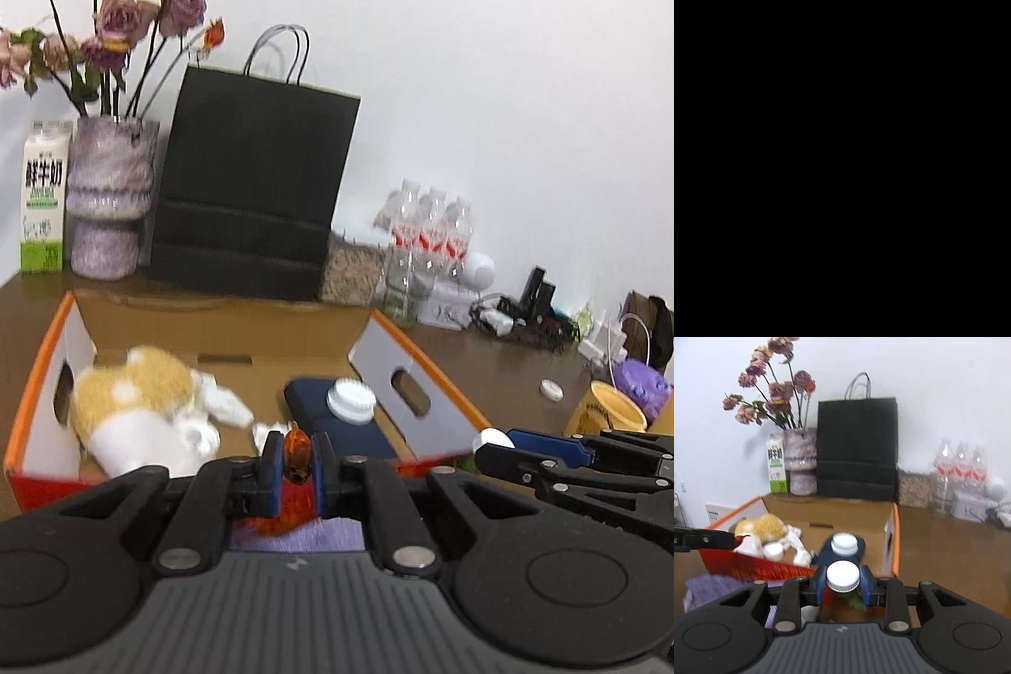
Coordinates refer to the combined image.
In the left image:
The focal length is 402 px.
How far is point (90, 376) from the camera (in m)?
0.254
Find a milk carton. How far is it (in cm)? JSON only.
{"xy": [43, 198], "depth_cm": 47.5}
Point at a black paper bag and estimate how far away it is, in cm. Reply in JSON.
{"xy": [247, 198], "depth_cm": 53.6}
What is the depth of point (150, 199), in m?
0.535
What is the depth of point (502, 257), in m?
0.789
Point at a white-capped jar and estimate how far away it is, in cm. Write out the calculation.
Position in the image: (351, 401)
Endpoints: (327, 396), (375, 406)
Span in pixels = sqrt((375 - 327)**2 + (406 - 396)**2) = 49 px
True span ~ 4.2 cm
Depth = focal length * true span / span in pixels = 402 * 4.2 / 49 = 34.5 cm
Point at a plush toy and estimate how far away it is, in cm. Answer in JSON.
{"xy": [136, 397], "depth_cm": 25.7}
